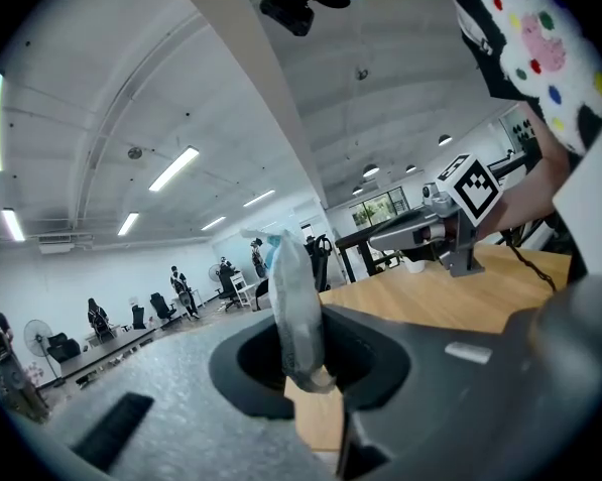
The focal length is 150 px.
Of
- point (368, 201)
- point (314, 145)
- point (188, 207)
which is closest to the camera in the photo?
point (314, 145)

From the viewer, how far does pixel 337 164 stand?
5607 mm

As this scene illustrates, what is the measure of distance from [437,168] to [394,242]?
8.015 metres

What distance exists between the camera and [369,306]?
597 mm

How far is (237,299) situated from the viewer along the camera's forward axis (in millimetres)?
4110

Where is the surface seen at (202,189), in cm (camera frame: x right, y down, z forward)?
(-312.1, -159.7, 415.0)

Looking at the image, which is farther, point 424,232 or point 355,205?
point 355,205

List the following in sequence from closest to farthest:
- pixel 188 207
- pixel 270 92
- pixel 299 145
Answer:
pixel 270 92 < pixel 299 145 < pixel 188 207

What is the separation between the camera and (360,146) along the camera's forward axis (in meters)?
4.750

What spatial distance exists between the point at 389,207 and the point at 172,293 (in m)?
8.971

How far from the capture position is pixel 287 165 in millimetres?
5034

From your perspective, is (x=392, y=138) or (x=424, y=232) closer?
(x=424, y=232)

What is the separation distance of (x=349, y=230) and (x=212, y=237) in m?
5.782

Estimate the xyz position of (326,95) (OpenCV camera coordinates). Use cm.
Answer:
(55.0, -311.3, 245.8)

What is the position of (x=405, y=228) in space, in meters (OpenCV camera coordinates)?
(0.145, -0.015, 0.187)

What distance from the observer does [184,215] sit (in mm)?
5038

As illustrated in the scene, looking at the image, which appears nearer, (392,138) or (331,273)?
(331,273)

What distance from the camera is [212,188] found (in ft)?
14.393

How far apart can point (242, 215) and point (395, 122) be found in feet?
21.783

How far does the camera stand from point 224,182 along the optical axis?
4.413 metres

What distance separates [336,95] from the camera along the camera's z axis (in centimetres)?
249.7

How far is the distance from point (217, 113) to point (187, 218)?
482.5 cm

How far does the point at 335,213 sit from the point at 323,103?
13.249ft
